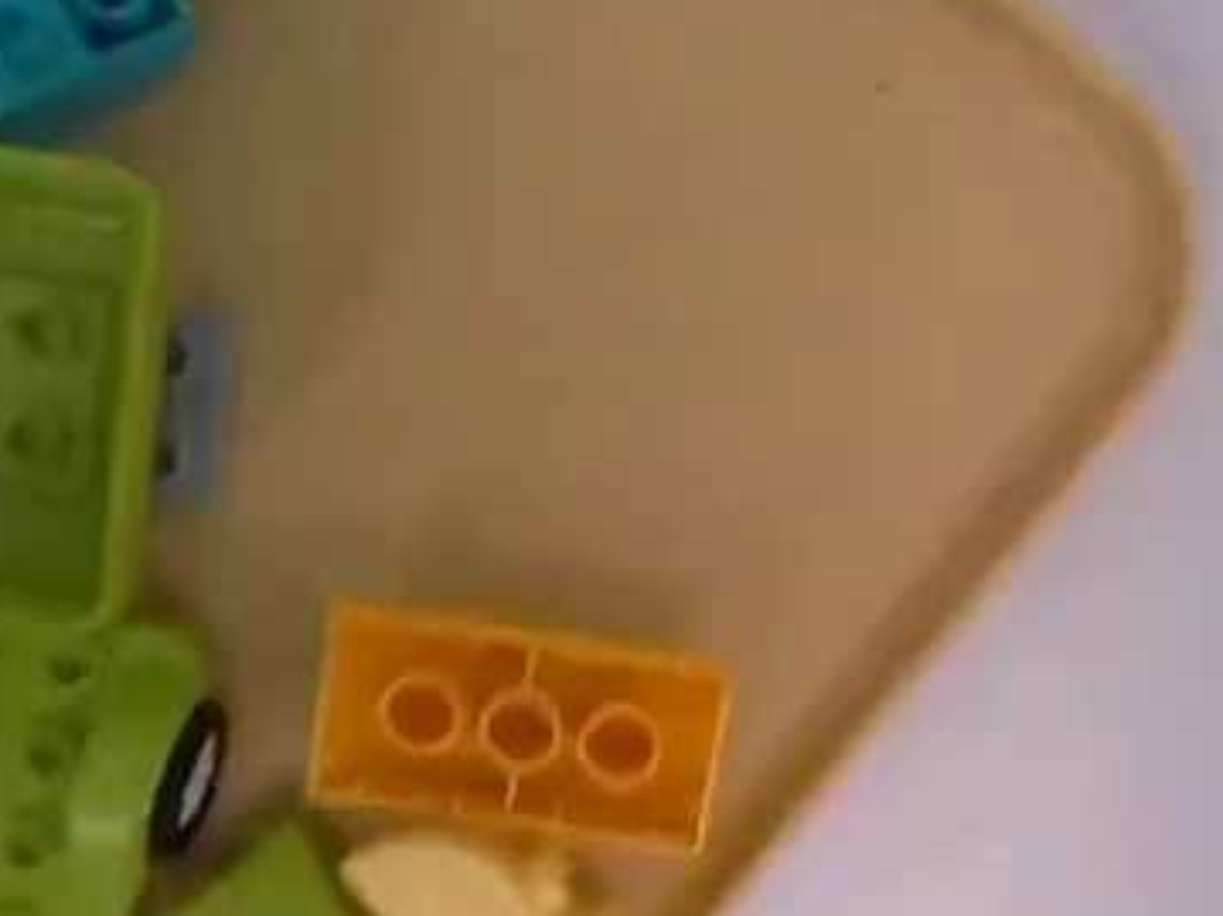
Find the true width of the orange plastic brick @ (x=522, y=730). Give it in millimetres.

About 32 millimetres across.

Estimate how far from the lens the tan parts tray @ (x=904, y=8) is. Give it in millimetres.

Maybe 222 millimetres.

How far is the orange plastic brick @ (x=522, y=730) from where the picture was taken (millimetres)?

Close to 218 millimetres.

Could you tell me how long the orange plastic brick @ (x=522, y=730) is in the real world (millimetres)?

Around 65 millimetres long.

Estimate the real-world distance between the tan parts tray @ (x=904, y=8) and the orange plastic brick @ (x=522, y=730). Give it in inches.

roughly 5.4 inches

